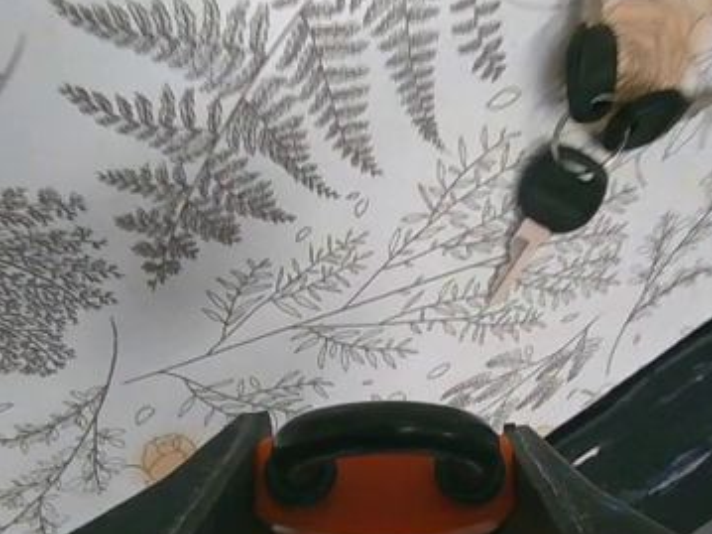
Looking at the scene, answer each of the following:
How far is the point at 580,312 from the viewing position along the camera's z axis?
0.254 m

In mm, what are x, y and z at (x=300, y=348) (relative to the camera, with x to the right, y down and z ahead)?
(-16, 24, 228)

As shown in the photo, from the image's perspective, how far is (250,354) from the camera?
0.735 ft

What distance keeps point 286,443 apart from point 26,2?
4.16 inches

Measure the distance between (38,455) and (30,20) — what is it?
0.120 m

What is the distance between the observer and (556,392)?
272 mm

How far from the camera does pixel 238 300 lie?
0.213m

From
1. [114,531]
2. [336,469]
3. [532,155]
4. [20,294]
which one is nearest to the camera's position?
[114,531]

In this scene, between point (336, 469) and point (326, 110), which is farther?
point (326, 110)

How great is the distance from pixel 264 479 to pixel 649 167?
0.160 metres

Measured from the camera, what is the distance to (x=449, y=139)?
0.676 ft

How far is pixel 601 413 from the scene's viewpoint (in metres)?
0.293

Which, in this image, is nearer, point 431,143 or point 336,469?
point 336,469

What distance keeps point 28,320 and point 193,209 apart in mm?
50

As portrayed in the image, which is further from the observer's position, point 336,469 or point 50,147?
point 50,147

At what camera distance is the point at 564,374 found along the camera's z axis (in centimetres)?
26.8

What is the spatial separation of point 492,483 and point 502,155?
0.377 ft

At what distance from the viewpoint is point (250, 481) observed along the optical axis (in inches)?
4.75

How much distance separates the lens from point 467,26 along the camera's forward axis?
0.626ft

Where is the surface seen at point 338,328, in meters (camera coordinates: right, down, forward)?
(-0.005, 0.018, 0.228)

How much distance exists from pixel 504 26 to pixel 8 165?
0.119 m

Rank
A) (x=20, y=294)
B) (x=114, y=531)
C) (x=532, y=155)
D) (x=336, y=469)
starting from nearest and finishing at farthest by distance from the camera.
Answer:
(x=114, y=531) → (x=336, y=469) → (x=20, y=294) → (x=532, y=155)

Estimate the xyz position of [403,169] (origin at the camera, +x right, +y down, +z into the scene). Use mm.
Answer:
(13, -25, 206)
